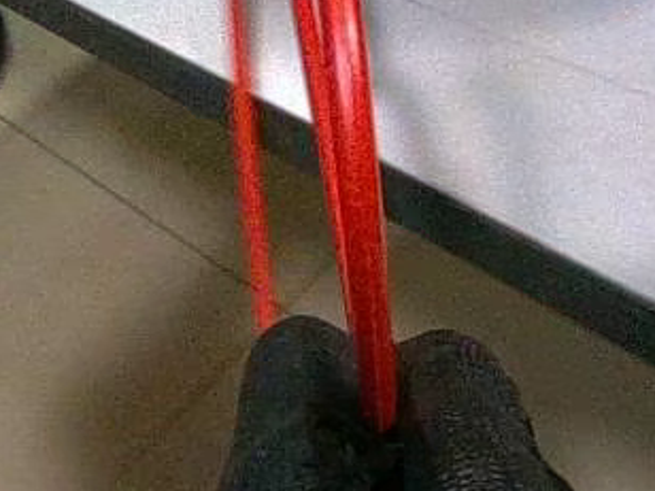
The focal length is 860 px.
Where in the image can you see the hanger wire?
(351, 181)

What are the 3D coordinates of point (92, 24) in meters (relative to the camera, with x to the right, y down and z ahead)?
(-0.056, -0.052, 0.211)

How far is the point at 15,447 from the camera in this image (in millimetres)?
893

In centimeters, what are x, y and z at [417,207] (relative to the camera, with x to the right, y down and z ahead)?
(1.8, -0.7, 17.4)

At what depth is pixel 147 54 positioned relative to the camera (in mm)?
203

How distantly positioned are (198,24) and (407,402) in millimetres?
143

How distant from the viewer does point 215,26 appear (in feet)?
0.653

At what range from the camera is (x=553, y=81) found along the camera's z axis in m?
0.176

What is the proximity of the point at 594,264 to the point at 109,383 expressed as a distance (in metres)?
0.837

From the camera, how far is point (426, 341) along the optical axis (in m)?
0.085

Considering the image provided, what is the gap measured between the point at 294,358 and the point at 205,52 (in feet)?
0.418

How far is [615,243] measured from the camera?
0.153 meters

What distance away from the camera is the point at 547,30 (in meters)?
0.183

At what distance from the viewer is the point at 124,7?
205mm

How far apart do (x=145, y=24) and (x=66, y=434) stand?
2.539 feet
